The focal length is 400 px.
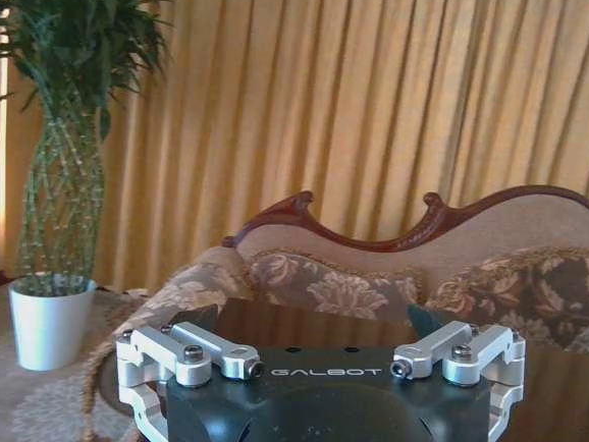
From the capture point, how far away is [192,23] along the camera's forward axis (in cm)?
218.7

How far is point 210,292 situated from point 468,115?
175.4 cm

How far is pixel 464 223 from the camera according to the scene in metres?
1.78

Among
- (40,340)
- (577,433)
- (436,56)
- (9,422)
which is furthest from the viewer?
(436,56)

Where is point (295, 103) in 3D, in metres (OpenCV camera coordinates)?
(0.003, -0.659, 2.240)

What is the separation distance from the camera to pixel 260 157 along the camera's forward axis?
230.9 cm

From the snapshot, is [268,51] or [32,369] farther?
[268,51]

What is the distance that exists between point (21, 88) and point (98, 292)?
1.25 meters

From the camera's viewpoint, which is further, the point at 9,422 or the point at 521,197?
the point at 521,197

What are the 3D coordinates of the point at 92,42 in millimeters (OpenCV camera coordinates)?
(-774, -685, 1517)

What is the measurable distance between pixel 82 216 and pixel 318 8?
5.289ft

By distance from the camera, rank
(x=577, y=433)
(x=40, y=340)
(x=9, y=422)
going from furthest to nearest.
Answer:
(x=40, y=340) → (x=9, y=422) → (x=577, y=433)

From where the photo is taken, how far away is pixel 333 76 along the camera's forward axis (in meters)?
2.21

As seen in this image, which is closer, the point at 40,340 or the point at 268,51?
the point at 40,340

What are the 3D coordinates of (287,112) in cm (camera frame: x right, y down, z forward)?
(-3.7, -61.0, 225.1)

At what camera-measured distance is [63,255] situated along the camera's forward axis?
1842 millimetres

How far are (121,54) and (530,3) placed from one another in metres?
2.11

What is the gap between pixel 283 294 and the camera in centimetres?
150.8

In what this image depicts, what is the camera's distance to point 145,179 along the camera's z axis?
2335 millimetres

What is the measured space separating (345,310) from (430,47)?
4.972 ft

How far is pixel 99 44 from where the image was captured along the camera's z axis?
1.53 m

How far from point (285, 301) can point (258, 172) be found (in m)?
1.02

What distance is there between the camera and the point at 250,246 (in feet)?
5.74
